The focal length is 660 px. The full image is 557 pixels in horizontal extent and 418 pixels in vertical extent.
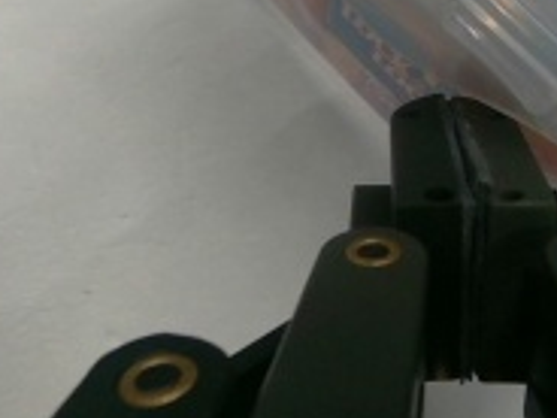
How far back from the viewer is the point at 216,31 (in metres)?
0.141

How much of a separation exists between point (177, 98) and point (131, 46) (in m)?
0.015

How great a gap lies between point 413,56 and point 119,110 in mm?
60

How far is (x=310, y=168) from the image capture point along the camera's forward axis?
13.0 cm

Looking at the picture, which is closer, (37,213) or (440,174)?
(440,174)

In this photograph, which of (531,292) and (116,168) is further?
(116,168)

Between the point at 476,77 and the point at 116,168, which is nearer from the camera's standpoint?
the point at 476,77

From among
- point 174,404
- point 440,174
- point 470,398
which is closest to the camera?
point 174,404

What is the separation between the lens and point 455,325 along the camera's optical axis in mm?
80

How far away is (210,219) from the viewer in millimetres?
126

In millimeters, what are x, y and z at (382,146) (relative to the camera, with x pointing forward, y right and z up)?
(133, 22, 13)

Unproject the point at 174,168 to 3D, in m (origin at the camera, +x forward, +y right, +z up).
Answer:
(0.130, -0.019, 0.008)

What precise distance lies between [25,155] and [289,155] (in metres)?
0.048

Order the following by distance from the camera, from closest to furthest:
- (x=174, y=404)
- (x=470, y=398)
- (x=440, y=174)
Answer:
(x=174, y=404) → (x=440, y=174) → (x=470, y=398)

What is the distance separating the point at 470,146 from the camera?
0.291 ft

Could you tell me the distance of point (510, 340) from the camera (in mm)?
78

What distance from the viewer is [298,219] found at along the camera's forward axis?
12.6 centimetres

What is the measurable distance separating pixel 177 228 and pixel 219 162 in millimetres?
15

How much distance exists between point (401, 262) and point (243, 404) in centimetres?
2.2

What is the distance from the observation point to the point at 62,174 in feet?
0.421

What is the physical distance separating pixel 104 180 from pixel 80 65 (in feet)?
0.085

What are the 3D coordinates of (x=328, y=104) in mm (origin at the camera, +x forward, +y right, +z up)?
(136, 11, 22)

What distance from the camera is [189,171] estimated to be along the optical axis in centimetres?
12.9
